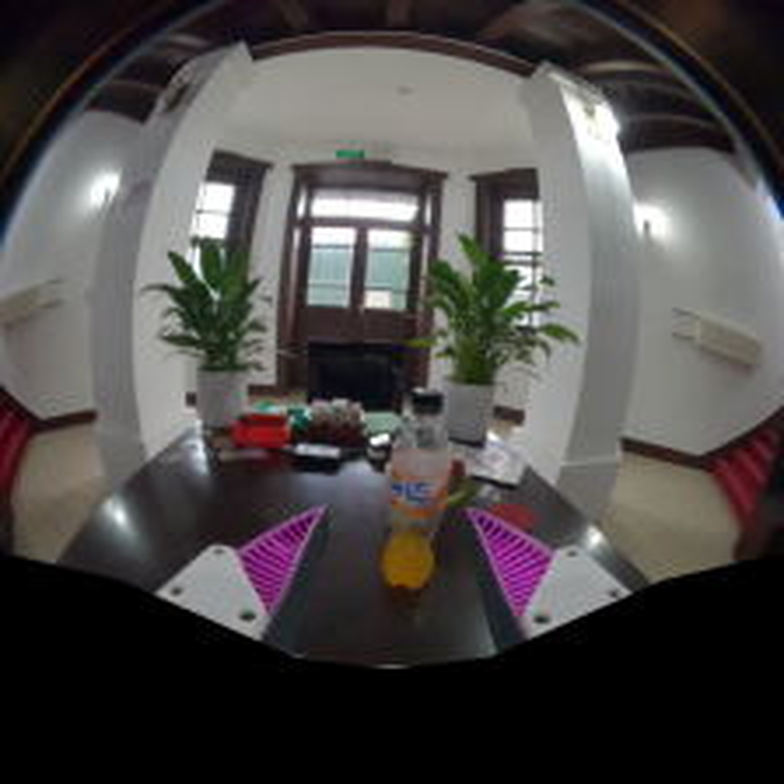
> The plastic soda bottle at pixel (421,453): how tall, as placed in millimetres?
239 mm
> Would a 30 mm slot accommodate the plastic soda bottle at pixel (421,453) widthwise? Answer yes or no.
no
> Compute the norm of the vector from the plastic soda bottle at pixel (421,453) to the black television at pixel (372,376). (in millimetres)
987 mm
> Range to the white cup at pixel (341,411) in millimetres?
780 mm
